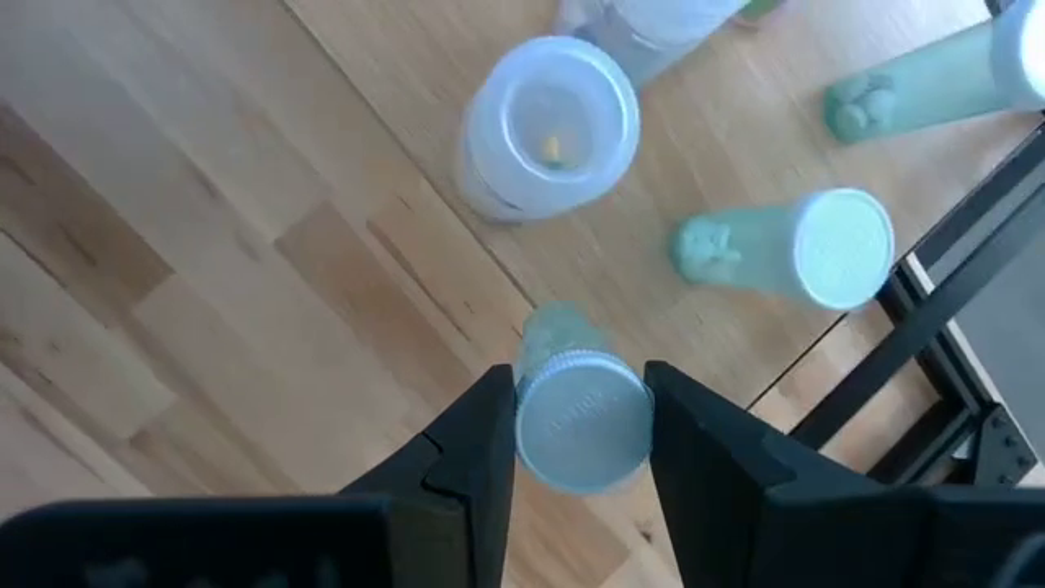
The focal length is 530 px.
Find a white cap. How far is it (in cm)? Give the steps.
Pixel: (585, 399)
Endpoints: (584, 351), (584, 492)
Span in pixels = 492 - 351 = 141 px
Actual span ≈ 2.7 cm
Distance from the camera = focal length × actual span / span in pixels = 530 × 2.7 / 141 = 10.1 cm
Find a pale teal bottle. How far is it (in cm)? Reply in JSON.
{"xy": [967, 75], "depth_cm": 13.3}
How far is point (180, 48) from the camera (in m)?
0.26
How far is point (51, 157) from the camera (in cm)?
25.1
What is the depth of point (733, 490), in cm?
6.5
